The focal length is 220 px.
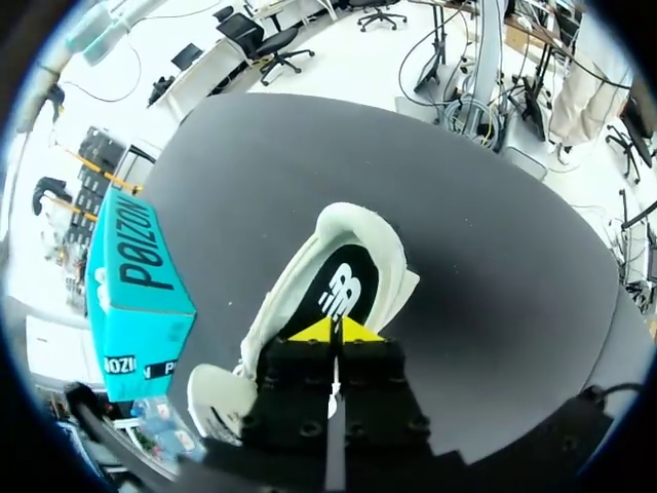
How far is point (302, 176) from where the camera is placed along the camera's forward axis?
0.28 meters

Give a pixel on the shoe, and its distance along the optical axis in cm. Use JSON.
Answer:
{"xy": [288, 298], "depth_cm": 15.4}

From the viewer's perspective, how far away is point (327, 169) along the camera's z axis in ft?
0.89

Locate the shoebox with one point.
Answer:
(134, 298)

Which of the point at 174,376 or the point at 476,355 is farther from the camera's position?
the point at 174,376

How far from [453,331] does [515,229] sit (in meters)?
0.13

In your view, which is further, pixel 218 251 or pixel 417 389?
pixel 218 251

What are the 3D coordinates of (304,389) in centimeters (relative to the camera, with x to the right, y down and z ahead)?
(-1.0, 5.1, 6.2)

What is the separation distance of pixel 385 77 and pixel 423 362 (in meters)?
1.78

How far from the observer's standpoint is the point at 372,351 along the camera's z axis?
2.96 inches

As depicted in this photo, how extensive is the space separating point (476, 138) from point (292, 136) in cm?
92.7

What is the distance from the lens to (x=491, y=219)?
188 mm

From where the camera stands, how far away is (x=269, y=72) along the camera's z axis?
67.09 inches

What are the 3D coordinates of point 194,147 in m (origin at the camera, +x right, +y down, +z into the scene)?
(-0.360, -0.246, 0.440)

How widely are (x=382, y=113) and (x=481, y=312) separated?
0.29 meters

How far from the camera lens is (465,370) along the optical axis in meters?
0.16

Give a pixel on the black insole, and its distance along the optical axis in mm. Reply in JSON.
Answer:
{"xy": [344, 289], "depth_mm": 165}

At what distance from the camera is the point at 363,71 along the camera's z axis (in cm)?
136.0

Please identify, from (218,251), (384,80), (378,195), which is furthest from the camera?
(384,80)

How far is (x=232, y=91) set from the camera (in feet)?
6.72
